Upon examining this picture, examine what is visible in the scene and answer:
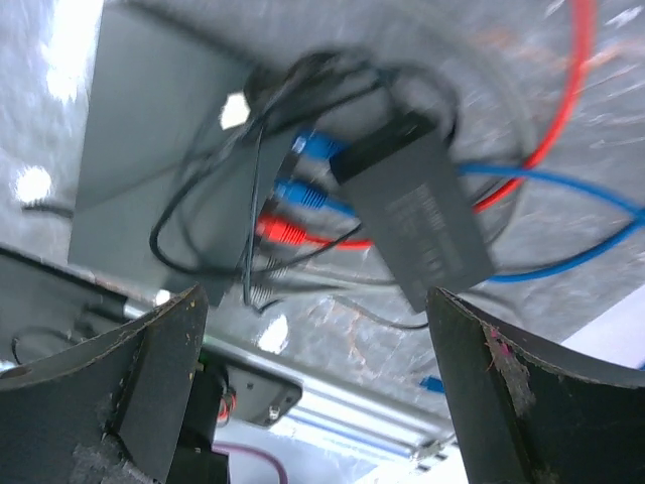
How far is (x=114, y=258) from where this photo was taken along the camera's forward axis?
247 mm

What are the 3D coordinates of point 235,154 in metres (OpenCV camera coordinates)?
(-0.045, -0.047, 0.210)

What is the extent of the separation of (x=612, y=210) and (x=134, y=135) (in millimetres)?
301

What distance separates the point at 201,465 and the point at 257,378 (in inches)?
4.22

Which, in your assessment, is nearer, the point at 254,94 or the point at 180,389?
the point at 180,389

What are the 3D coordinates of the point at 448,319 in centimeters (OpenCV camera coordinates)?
(4.1, 2.4, 12.6)

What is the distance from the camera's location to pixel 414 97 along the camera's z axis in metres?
0.219

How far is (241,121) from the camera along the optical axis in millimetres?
197

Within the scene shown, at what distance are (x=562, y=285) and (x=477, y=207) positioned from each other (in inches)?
4.49

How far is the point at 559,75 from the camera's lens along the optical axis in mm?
214

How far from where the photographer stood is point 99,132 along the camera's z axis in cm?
20.1

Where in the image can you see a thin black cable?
(168, 210)

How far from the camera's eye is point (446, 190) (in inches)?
7.78

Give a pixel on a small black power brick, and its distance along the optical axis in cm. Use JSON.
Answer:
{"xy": [418, 212], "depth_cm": 20.4}

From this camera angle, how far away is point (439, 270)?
226 mm

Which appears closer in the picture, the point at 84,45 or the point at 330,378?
the point at 84,45

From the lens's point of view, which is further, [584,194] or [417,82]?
[584,194]

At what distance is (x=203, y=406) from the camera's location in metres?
0.295

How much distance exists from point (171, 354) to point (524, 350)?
94mm
